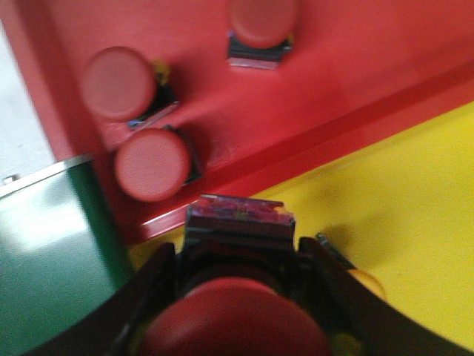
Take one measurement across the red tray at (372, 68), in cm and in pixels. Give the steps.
True size ≈ 24.4 cm
Edges: (42, 121), (421, 121)
Apparent size = 421 - 42 = 379 px
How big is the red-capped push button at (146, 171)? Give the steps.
True size ≈ 4.1 cm
Edges: (126, 192), (180, 137)
Apparent size = √((180 - 126)² + (192 - 137)²) = 77 px
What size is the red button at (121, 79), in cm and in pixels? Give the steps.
True size ≈ 3.8 cm
Edges: (103, 117), (135, 52)
Apparent size = √((135 - 103)² + (117 - 52)²) = 72 px
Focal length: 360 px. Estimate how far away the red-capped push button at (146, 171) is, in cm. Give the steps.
Distance from the camera = focal length × true size / apparent size = 360 × 4.1 / 77 = 19.2 cm
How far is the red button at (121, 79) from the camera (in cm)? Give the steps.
Distance from the camera = focal length × true size / apparent size = 360 × 3.8 / 72 = 19.0 cm
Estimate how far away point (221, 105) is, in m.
0.26
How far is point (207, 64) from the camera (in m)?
0.26
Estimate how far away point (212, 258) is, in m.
0.10
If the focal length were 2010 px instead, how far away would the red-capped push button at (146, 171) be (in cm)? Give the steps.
Distance from the camera = focal length × true size / apparent size = 2010 × 4.1 / 77 = 107.0 cm
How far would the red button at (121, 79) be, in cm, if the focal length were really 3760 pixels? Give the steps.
Distance from the camera = focal length × true size / apparent size = 3760 × 3.8 / 72 = 198.4 cm
